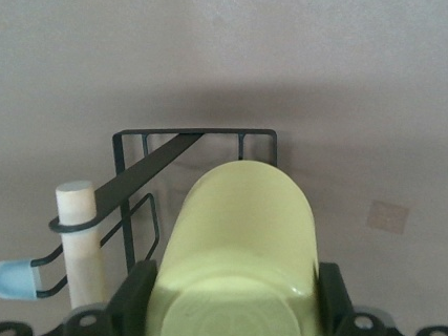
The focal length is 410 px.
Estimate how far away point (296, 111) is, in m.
0.312
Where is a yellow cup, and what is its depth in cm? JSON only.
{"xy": [233, 318], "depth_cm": 12.5}
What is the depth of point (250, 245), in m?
0.134
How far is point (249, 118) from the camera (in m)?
0.318
